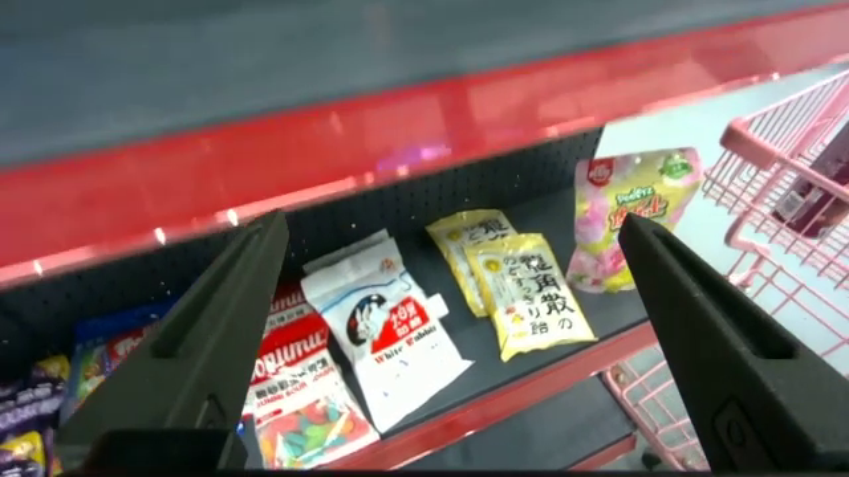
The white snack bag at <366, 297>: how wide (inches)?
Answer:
4.8 in.
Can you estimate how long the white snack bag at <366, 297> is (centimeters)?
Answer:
21.2 cm.
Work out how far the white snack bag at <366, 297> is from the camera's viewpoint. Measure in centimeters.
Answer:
56.9 cm.
